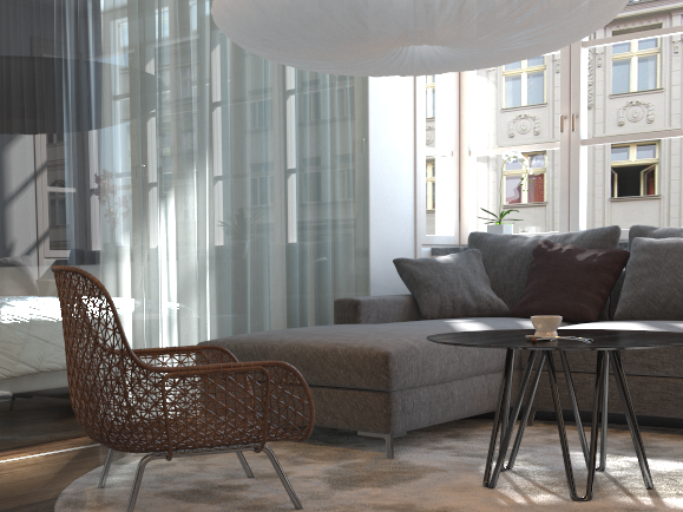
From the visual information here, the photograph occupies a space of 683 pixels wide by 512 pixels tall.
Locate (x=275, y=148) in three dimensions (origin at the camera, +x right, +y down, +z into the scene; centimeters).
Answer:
(-32, -51, 505)

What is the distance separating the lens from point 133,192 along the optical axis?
4298 mm

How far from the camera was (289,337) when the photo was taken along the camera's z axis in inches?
163

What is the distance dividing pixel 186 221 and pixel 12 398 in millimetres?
1169

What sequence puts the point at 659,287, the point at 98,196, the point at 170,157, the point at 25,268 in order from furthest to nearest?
the point at 659,287
the point at 170,157
the point at 98,196
the point at 25,268

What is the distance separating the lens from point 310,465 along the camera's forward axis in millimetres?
3611

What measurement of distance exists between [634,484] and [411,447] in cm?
93

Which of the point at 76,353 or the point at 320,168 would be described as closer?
the point at 76,353

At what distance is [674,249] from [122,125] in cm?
253

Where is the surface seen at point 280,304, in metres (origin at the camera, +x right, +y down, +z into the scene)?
(-0.30, 0.24, 5.05)

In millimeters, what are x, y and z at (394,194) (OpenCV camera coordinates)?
(287, -337, 5878)

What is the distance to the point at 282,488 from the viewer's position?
10.5 ft

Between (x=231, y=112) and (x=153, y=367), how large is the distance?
7.56 feet

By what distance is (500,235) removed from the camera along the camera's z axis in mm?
5653

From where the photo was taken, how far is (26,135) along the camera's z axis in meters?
3.87

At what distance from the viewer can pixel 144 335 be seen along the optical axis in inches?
170

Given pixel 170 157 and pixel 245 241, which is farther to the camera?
pixel 245 241

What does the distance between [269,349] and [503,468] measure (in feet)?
3.45

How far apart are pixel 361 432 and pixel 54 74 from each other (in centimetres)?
179

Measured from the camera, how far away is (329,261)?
17.7 ft

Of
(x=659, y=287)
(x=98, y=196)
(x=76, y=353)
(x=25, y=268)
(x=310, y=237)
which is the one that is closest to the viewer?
(x=76, y=353)

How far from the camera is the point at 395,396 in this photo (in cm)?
377
